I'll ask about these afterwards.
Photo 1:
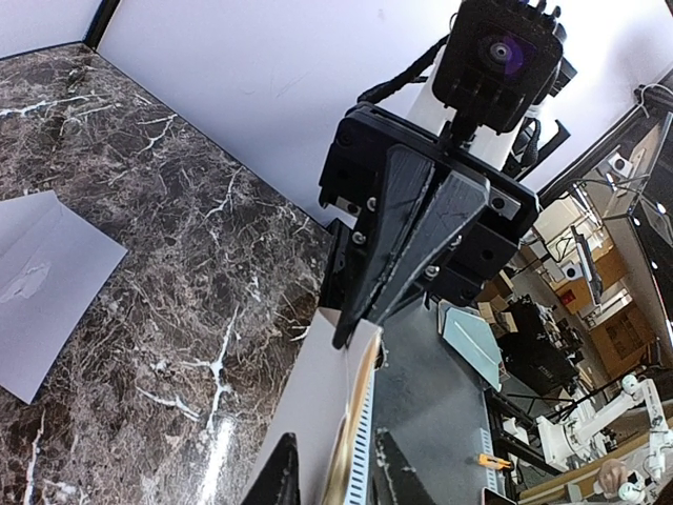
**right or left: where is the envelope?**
left

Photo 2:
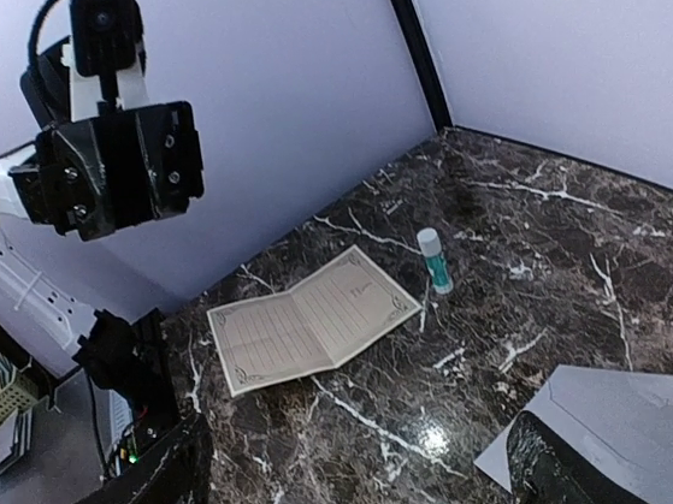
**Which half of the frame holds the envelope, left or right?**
right

